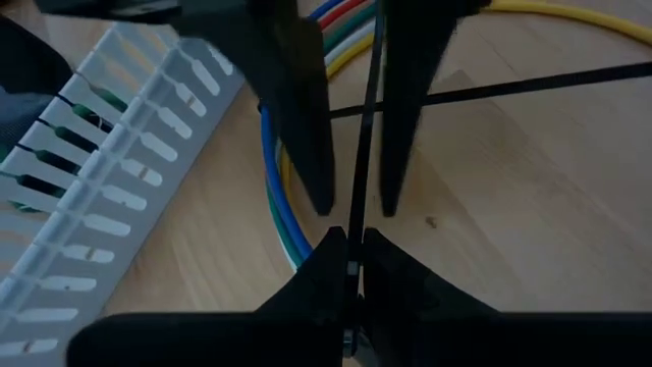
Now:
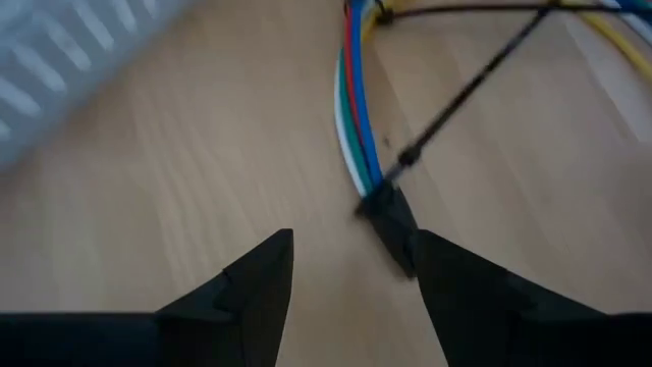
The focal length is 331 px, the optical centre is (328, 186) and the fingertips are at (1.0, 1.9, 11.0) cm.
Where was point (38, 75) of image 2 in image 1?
[70, 289]
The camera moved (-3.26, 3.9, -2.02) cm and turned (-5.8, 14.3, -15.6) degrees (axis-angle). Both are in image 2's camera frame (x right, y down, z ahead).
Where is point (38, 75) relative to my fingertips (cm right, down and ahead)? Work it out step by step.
In image 1: (70, 289)
Lens distortion: small
Without the rotation = (70, 289) rotated by (5.8, -14.3, 15.6) degrees = (-112, 173)
Parallax in x = -112 - 38 = -150 px
Pixels from centre = -112 - 328 = -440 px
Depth = (focal length · move right - pixels from centre · move ahead) / parallax = (331 · (-3.26) - (-440) · (-2.02)) / (-150) = (-1079.06 - 888.8) / (-150) = -1967.86 / (-150) = 13.1 cm
Right of the camera = (x - centre x) · depth / focal length = (38 - 328) · 13.1 / 331 = -11.5 cm
Down from the camera = (y - centre y) · depth / focal length = (75 - 186) · 13.1 / 331 = -4.4 cm
Offset = (right, down, depth) - fingertips = (-11.5, -4.4, 13.1) - (1.0, 1.9, 11.0) = (-12.5, -6.3, 2.1) cm
Between the fingers? no
